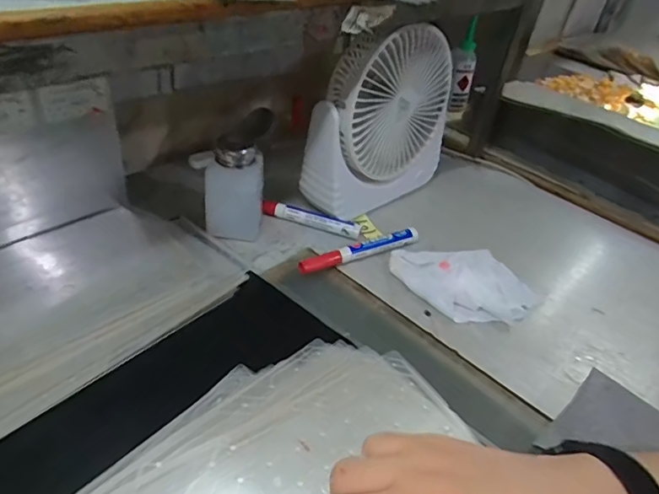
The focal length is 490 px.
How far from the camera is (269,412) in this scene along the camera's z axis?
309 mm

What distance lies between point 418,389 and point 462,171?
0.435m

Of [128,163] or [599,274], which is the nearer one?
[599,274]

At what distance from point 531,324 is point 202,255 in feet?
1.033

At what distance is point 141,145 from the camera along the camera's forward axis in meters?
0.640

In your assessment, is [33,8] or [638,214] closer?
[33,8]

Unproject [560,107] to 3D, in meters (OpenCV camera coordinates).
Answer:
(0.379, -0.229, 0.798)

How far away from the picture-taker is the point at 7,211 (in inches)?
16.82

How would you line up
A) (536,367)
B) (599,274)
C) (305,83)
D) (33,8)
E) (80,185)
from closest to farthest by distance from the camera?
(33,8) → (536,367) → (80,185) → (599,274) → (305,83)

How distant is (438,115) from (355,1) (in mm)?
246

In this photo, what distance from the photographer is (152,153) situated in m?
0.660

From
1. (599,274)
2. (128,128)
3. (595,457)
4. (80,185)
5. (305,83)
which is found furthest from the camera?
(305,83)

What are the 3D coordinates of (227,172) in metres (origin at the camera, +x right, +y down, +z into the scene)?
(-0.099, -0.072, 0.470)

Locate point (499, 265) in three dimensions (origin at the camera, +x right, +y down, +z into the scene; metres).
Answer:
(0.180, 0.020, 0.518)

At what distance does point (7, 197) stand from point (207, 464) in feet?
0.998

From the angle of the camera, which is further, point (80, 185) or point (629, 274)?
point (629, 274)

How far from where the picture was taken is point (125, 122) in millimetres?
604

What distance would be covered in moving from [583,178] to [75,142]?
661 mm

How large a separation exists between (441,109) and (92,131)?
0.382 m

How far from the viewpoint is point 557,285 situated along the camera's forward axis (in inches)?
20.11

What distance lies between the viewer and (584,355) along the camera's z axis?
1.436 ft

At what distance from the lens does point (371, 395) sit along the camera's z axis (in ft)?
1.079

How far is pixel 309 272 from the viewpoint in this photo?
48.0 cm
